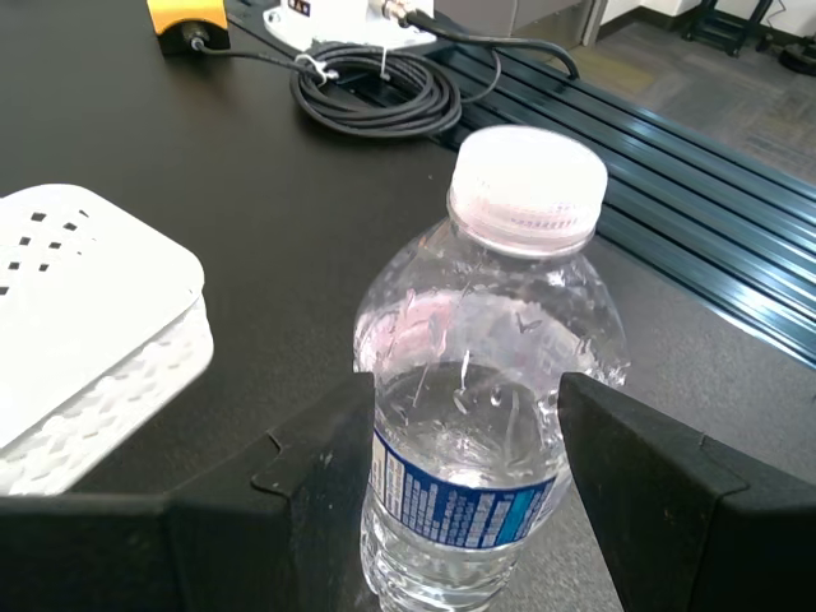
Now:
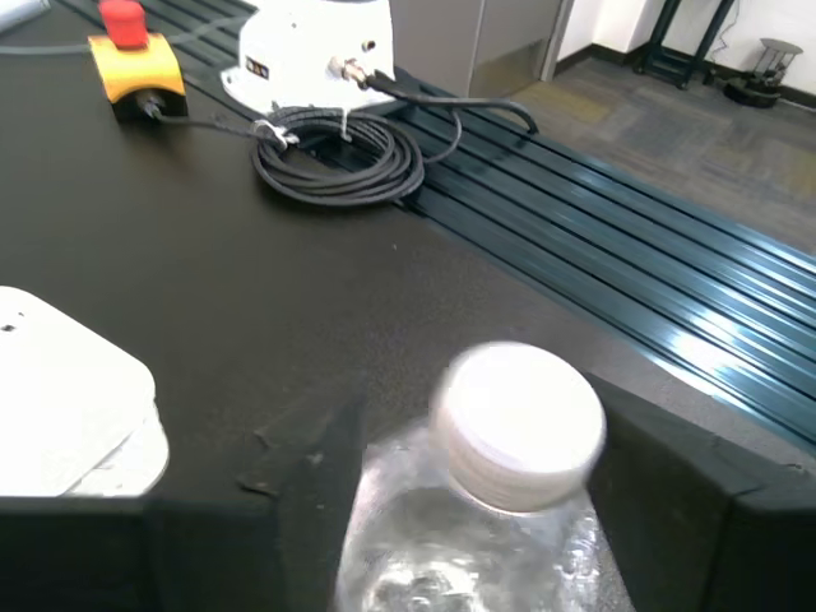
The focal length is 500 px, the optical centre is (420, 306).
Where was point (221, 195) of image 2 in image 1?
[262, 125]
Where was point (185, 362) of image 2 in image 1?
[228, 272]
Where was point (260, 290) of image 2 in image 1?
[300, 211]
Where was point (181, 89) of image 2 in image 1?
[224, 24]
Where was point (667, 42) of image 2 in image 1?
[720, 6]
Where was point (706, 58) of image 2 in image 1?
[762, 22]
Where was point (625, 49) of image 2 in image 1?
[674, 12]
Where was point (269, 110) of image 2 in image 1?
[309, 47]
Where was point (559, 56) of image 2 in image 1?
[603, 19]
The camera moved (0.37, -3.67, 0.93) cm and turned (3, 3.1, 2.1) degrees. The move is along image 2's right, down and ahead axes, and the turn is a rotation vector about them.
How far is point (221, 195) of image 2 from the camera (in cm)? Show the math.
Same point in image 1: (262, 125)
Lens distortion: small
Without the rotation = (262, 125) rotated by (-3, -3.1, -2.1) degrees = (229, 157)
Shift in y = 157 - 195 = -38 px
Pixels from centre = 157 - 306 = -149 px
Depth = (focal length * move down - pixels from centre * move ahead) / shift = (500 * (-3.67) - (-149) * 0.93) / (-38) = (-1835 - (-138.57)) / (-38) = -1696.43 / (-38) = 44.6 cm
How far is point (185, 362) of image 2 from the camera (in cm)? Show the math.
Same point in image 1: (228, 272)
Lens distortion: small
Without the rotation = (228, 272) rotated by (-3, -3.1, -2.1) degrees = (196, 305)
Shift in y = 305 - 362 = -57 px
Pixels from centre = 305 - 306 = -1 px
Depth = (focal length * move down - pixels from centre * move ahead) / shift = (500 * (-3.67) - (-1) * 0.93) / (-57) = (-1835 - (-0.93)) / (-57) = -1834.07 / (-57) = 32.2 cm
